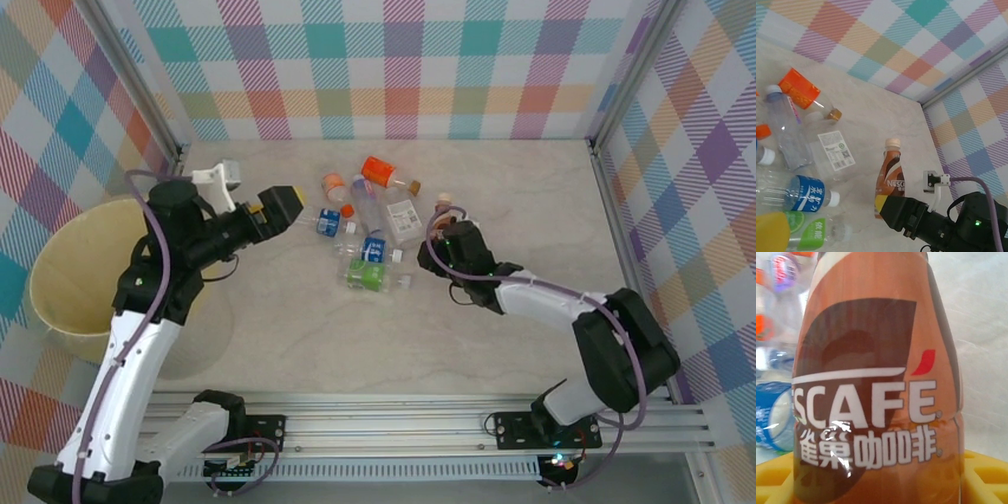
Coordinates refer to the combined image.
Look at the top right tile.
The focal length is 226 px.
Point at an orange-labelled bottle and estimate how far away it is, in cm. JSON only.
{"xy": [799, 95], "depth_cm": 47.8}
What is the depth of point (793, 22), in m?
0.522
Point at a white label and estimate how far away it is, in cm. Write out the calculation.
Pixel: (833, 152)
Edge pixels: (827, 132), (845, 167)
Apparent size = √((845 − 827)² + (167 − 132)²) = 39 px
Real size ≈ 8.3 cm
Distance = focal length × real size ÷ apparent size = 226 × 8.3 ÷ 39 = 48.1 cm
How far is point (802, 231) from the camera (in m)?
0.348
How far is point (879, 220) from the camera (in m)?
0.539
